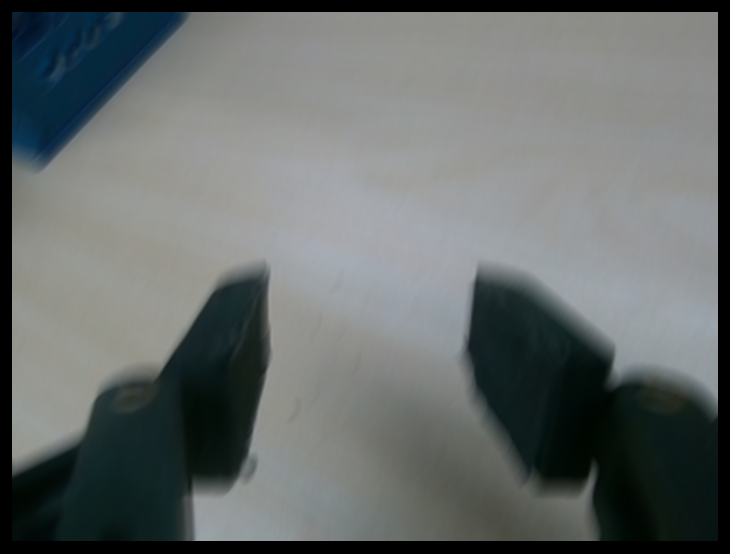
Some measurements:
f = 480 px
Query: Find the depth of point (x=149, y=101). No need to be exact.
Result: Approx. 24 centimeters.
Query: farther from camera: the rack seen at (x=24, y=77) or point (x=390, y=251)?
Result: The rack seen at (x=24, y=77).
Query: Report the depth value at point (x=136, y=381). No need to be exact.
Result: Approx. 7 centimeters.
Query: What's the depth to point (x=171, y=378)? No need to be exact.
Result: Approx. 7 centimeters.
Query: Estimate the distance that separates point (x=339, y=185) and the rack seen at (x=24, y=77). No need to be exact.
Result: Approx. 17 centimeters.
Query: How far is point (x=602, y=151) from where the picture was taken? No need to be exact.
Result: Approx. 17 centimeters.
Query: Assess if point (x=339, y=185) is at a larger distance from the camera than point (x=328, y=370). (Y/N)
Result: Y.
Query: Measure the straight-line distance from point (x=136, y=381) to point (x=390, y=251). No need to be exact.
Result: Approx. 11 centimeters.
